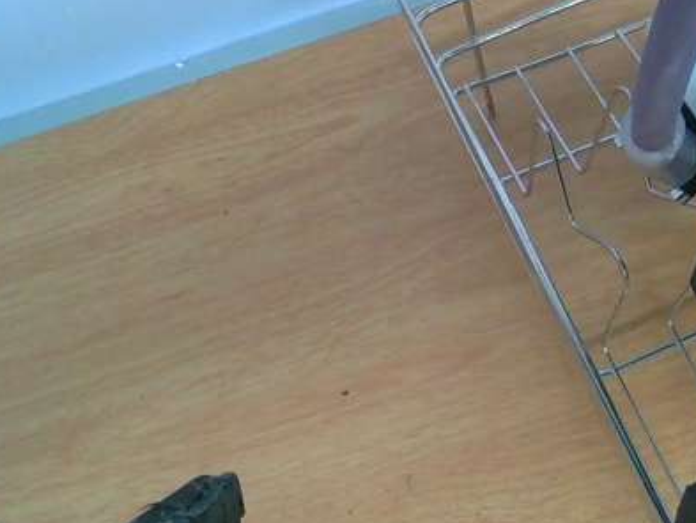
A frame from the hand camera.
how far should the hand go to the side and up or down to be in front of the dish rack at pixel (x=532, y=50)
[millimeters] Reply in plain English. -> Needs 41 millimeters to the right and 10 millimeters up to point at the dish rack.
Moving forward 200 millimeters along where it's aimed, does the hand stay short of the dish rack? (yes/no) -> Yes.
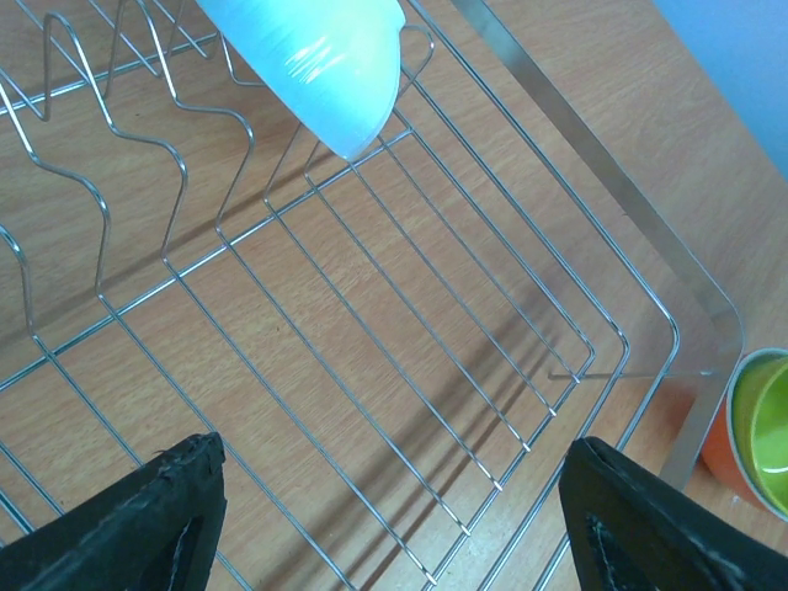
how far should the hand go to the side and up or down to be in front of the white bowl at pixel (x=326, y=54)
[millimeters] Reply in plain English. -> Needs 29 millimeters to the left and 74 millimeters up to point at the white bowl at pixel (x=326, y=54).
Moving forward 90 millimeters along where it's aimed, does the hand stay short of the yellow-green bowl at pixel (x=751, y=409)? (yes/no) -> Yes.
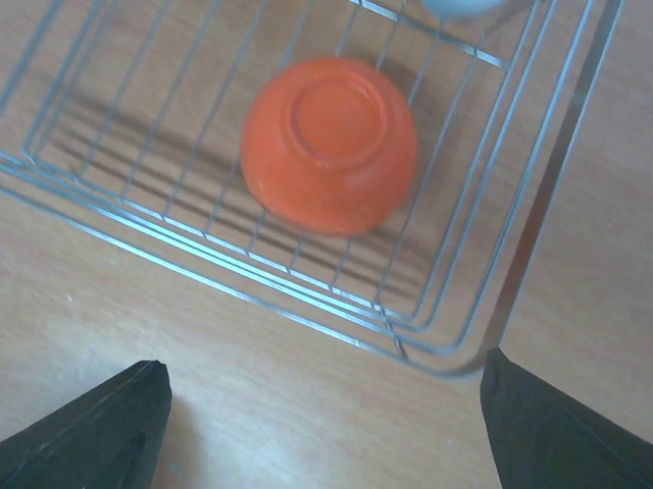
how far should the hand go to the side and up or down to be in front of the dish rack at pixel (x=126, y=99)
[millimeters] Reply in plain English. -> Needs 147 millimeters to the left and 39 millimeters up to point at the dish rack.
Moving forward 70 millimeters along where it's aimed, does the hand stay short of the orange bowl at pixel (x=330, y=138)? (yes/no) -> Yes.
